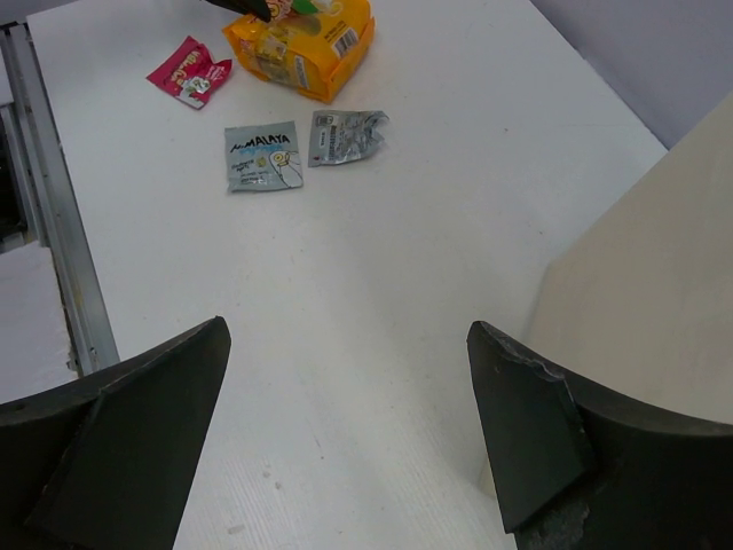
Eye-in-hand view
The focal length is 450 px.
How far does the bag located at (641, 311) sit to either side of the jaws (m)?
right by 0.163 meters

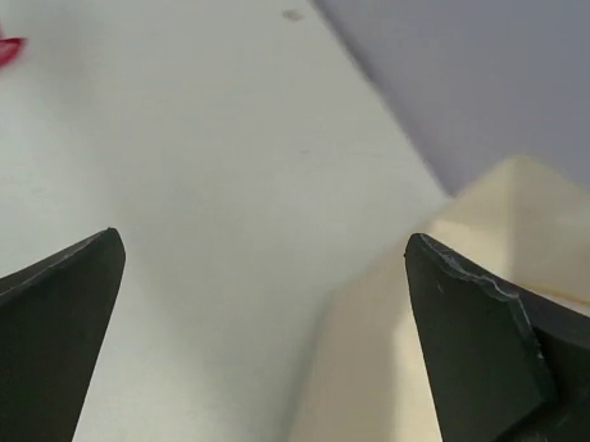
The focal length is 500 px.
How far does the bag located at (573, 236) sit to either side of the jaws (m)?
right by 0.227 meters

